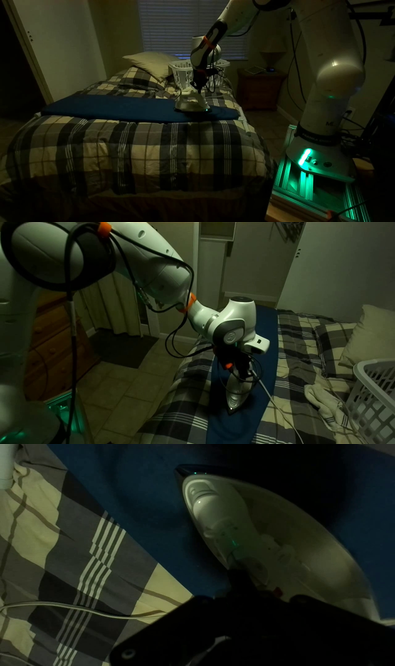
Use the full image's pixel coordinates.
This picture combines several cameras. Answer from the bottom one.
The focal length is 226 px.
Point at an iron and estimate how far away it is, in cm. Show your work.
Pixel: (277, 533)
Edge pixels: (181, 487), (377, 609)
Apparent size = sqrt((377 - 181)**2 + (609 - 487)**2) = 231 px
Physical size ~ 23.1 cm
Depth = focal length * physical size / apparent size = 226 * 23.1 / 231 = 22.6 cm
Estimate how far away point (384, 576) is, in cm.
29.9
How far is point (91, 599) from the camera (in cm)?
38.7
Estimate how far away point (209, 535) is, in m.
0.192
